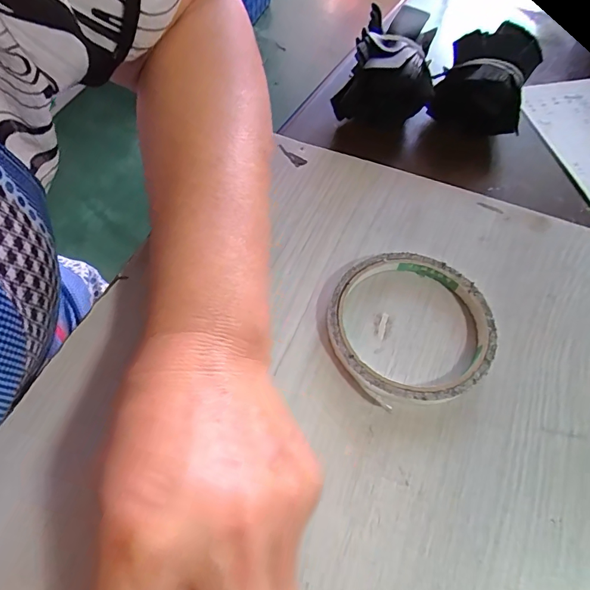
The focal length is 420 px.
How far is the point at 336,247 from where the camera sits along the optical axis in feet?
0.847

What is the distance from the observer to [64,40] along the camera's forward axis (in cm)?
17.7

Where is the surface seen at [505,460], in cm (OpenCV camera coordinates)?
(10.0, 7.9, 20.0)

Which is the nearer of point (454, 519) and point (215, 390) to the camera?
point (215, 390)

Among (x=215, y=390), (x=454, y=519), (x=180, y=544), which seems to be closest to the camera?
(x=180, y=544)

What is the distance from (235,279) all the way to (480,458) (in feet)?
0.469

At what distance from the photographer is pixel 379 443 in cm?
20.4

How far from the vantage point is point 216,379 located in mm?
164

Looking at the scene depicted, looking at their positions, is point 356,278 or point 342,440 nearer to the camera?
point 342,440

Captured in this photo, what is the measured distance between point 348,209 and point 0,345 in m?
0.202

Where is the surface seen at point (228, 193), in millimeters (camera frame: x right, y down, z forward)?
(-32, -50, 205)

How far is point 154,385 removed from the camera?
159mm

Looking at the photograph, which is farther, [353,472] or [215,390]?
[353,472]

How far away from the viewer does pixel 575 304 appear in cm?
24.6

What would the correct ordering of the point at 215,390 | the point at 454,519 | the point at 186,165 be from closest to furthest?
the point at 215,390 < the point at 454,519 < the point at 186,165

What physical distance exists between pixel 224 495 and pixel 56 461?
0.375 ft

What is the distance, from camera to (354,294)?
9.39 inches

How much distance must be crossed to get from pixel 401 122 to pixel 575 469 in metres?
0.260

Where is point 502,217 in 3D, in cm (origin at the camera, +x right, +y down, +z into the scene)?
(13.6, -5.1, 27.5)

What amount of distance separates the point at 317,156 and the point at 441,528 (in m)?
0.238

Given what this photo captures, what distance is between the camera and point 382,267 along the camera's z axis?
248 mm

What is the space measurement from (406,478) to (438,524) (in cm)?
2.2

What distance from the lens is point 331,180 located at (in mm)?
287
